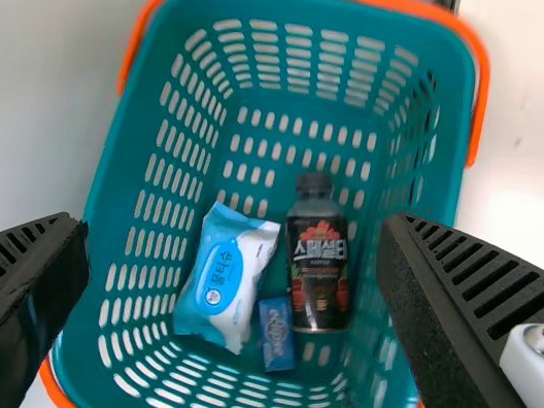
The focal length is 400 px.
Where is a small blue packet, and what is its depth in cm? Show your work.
Location: (277, 336)
Endpoints: (272, 298), (280, 371)
Span in pixels = √((280 - 272)² + (371 - 298)²) = 73 px
True span ≈ 7.7 cm
Distance from the camera = focal length · true span / span in pixels = 400 · 7.7 / 73 = 42.2 cm
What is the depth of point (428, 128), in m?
0.34
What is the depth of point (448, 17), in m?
0.31
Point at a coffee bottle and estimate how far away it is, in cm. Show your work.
Location: (318, 277)
Endpoints: (315, 173), (319, 332)
Span in pixels = √((319 - 315)² + (332 - 173)²) = 159 px
True span ≈ 16.3 cm
Distance from the camera = focal length · true span / span in pixels = 400 · 16.3 / 159 = 41.0 cm
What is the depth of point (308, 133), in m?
0.50
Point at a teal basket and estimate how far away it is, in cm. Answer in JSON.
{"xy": [281, 9], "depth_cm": 35.5}
